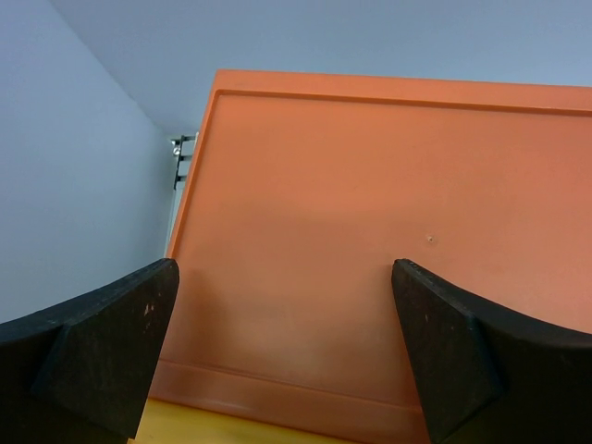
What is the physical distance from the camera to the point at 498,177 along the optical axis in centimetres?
15.2

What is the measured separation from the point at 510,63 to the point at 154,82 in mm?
361

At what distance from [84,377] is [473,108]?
0.176m

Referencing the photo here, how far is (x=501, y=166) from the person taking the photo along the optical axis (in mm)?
153

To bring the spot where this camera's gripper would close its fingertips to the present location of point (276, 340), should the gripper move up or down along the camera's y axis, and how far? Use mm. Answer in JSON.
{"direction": "down", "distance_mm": 28}

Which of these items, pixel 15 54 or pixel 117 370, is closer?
pixel 117 370

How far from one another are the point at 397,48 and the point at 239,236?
0.877 ft

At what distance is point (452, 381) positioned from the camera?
9.3 centimetres

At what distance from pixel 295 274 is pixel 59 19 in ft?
0.996

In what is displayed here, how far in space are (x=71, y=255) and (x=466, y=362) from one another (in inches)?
12.81

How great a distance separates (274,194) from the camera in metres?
0.163

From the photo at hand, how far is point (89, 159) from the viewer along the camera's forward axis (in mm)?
327

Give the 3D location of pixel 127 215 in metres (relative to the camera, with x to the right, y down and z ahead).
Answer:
(-0.182, -0.013, 0.382)

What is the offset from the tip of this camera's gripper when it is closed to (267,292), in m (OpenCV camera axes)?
(-0.007, 0.011, 0.002)

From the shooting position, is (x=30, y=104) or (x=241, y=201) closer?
(x=241, y=201)

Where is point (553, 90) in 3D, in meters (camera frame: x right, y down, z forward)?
(0.113, -0.061, 0.158)

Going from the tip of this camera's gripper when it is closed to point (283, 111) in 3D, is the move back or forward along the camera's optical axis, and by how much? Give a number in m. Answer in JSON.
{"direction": "forward", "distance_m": 0.025}

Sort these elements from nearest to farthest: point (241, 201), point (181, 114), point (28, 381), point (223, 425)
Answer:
point (28, 381) → point (223, 425) → point (241, 201) → point (181, 114)

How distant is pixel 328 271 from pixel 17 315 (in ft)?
0.815

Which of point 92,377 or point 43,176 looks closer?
point 92,377

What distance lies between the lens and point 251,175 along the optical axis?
167mm

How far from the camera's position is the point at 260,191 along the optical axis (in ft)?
0.539

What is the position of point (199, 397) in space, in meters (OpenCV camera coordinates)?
(-0.039, 0.066, 0.140)

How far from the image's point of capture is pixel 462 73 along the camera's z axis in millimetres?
355

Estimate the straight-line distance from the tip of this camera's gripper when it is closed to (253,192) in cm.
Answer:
3.8

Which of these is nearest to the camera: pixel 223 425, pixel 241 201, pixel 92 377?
pixel 92 377

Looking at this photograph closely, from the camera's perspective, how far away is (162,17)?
30.9cm
